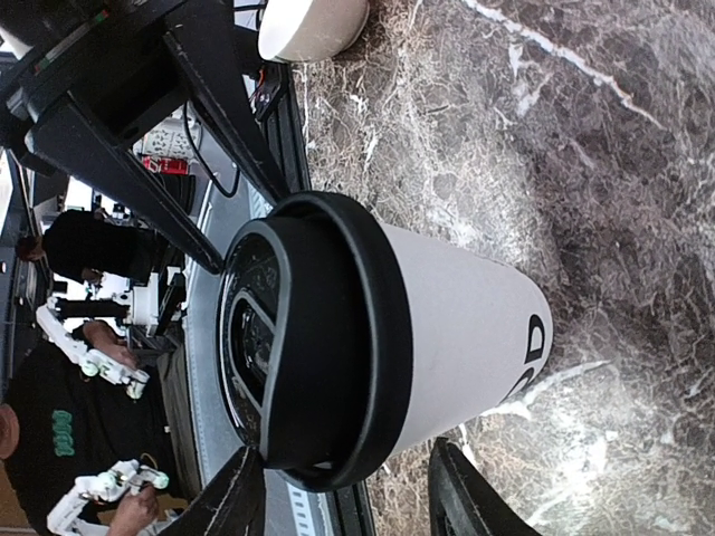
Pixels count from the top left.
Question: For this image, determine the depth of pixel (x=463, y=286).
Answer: 106 mm

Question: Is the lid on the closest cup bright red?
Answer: No, the lid is black.

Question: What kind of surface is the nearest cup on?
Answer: A marble-patterned surface

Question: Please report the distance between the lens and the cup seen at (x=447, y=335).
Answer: 93 mm

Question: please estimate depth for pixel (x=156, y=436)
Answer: 822 mm

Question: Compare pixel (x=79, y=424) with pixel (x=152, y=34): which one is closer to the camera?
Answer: pixel (x=152, y=34)

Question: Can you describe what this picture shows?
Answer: Black gripper fingers are close to a white cup with a black lid on a marble-patterned surface, with another pale cup nearby and people in dark clothes and white robot arms in the background.

